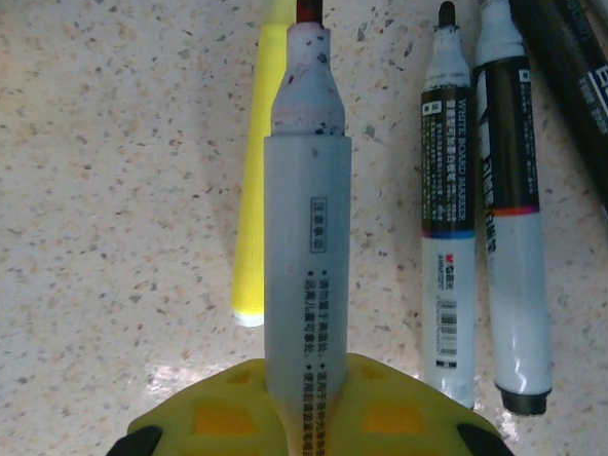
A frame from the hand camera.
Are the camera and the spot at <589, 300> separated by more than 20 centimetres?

No.

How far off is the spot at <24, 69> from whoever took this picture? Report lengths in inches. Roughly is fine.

6 inches.

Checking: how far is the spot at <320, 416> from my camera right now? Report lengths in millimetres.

64 millimetres.

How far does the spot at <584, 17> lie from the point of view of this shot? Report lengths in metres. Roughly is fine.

0.11 metres.

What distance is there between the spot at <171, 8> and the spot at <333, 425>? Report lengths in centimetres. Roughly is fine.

14 centimetres.

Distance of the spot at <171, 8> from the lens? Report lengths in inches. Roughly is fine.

6 inches.

